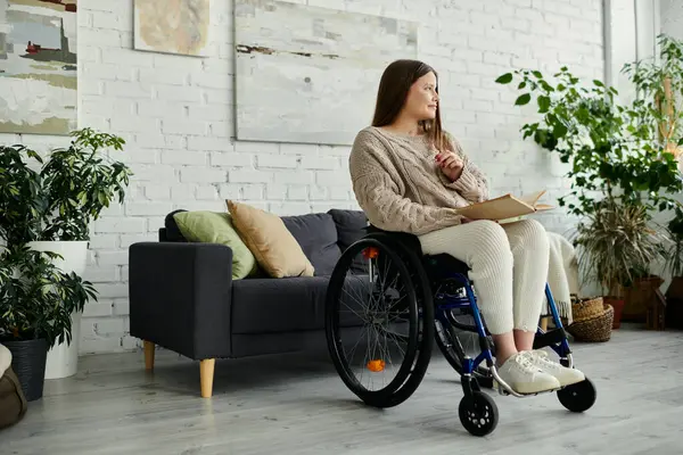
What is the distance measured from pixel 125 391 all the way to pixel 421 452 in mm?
1231

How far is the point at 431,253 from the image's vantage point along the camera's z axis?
7.10 feet

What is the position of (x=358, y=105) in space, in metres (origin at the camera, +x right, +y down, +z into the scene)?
(0.09, -0.65, 3.99)

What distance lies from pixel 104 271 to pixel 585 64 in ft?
11.0

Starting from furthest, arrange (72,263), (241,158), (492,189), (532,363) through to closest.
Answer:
(492,189)
(241,158)
(72,263)
(532,363)

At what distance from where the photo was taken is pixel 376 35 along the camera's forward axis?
404 cm

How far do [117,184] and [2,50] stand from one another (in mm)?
779

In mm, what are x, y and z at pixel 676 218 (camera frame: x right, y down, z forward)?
(1921, -49, 4328)

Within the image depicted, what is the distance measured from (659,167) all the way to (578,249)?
0.79m

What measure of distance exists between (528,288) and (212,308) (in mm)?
1051

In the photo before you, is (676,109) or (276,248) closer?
(276,248)

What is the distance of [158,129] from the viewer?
3.49 meters

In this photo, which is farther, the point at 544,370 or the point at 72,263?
the point at 72,263

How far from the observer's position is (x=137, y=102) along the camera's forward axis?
344 cm

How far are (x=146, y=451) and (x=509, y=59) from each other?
344 cm

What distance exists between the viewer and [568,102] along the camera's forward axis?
14.9ft

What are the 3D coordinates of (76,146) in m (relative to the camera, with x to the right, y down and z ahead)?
(-1.16, -0.36, 3.32)

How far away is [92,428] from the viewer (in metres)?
2.14

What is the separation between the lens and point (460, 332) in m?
3.67

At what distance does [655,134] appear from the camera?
16.1ft

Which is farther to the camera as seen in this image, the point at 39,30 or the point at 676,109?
the point at 676,109

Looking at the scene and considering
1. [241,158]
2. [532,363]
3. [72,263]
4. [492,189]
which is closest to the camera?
[532,363]

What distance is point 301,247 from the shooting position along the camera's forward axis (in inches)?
129
